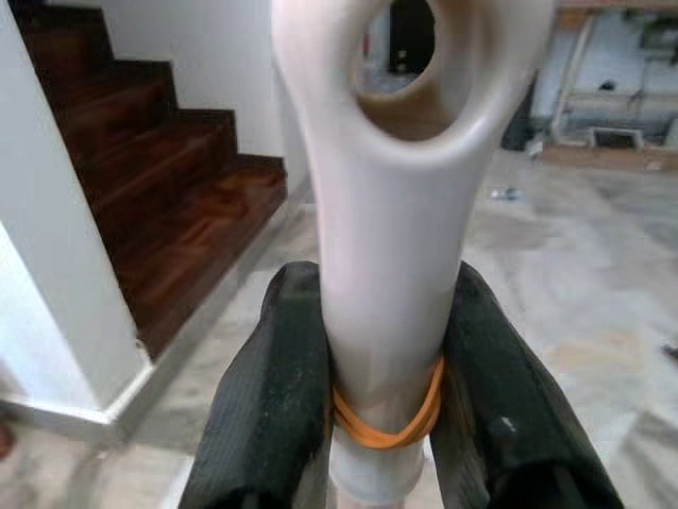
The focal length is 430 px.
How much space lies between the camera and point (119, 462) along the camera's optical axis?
0.87 m

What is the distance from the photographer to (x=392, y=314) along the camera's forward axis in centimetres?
6.2

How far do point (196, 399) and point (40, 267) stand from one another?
1.507 ft

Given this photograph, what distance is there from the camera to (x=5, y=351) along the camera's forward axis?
0.82 meters

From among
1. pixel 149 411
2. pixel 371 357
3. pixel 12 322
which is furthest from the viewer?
pixel 149 411

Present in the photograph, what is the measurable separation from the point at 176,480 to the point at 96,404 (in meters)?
0.22

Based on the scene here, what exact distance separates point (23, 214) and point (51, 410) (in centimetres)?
46.3

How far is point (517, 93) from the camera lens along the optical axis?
0.249 ft

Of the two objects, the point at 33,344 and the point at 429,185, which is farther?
the point at 33,344

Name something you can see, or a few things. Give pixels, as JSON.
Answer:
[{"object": "cream broom handle", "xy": [398, 244]}]

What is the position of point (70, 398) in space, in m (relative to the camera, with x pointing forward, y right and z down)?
(0.853, -0.542, 0.287)

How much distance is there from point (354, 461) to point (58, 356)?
0.89 m

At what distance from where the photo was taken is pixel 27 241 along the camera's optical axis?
0.66m

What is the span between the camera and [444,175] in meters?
0.07

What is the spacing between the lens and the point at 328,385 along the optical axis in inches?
2.54

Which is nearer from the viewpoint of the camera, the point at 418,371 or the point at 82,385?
the point at 418,371

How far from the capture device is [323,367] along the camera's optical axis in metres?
0.06

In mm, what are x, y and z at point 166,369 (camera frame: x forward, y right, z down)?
(1000, -410, 269)
